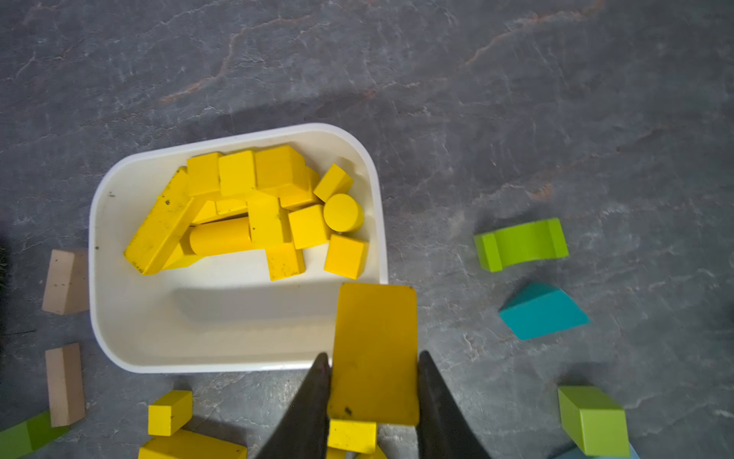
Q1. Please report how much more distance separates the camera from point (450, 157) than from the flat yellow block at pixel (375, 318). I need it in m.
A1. By about 0.148 meters.

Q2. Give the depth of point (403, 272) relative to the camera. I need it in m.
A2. I'd say 0.238 meters.

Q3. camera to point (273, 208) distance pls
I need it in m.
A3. Point (273, 208) sits about 0.224 meters away.

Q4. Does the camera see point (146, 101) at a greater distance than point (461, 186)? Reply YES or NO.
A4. YES.

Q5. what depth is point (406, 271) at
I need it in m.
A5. About 0.238 meters.

